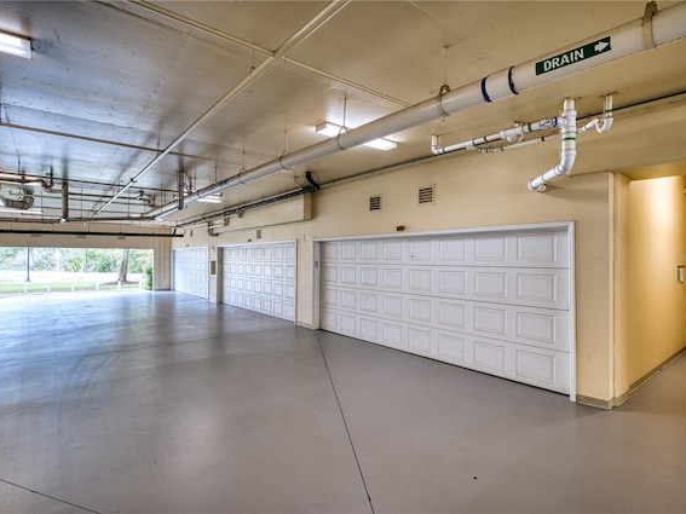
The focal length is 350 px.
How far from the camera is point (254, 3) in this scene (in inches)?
85.7

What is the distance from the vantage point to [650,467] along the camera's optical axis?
2663 mm

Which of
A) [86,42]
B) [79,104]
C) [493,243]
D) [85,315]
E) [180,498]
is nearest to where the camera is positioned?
[180,498]

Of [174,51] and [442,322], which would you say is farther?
[442,322]

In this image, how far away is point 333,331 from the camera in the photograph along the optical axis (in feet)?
23.9

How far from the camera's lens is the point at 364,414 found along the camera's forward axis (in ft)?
11.3

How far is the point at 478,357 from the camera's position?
4.87 m

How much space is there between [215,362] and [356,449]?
3.04 metres

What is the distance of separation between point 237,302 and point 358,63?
9.32 metres

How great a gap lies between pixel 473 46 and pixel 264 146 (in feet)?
10.7

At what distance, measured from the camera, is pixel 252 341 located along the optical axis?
21.1 feet

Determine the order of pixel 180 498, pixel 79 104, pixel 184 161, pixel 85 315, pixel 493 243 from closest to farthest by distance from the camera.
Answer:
pixel 180 498 → pixel 79 104 → pixel 493 243 → pixel 184 161 → pixel 85 315

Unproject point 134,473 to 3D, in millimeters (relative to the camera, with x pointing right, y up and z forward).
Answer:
(-1456, -1512, 2401)

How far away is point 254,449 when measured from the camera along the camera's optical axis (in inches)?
108

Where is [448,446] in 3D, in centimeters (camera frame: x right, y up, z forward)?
(85, -154, 287)

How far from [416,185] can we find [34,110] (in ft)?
16.1

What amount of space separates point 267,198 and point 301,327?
3209 millimetres

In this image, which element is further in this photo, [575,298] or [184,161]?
[184,161]

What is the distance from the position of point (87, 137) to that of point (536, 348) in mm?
6349

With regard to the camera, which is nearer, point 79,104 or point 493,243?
point 79,104

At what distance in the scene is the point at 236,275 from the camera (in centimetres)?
1110

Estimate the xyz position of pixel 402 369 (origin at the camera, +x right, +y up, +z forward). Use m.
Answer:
(0.82, -1.57, 4.92)

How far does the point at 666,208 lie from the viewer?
519 cm
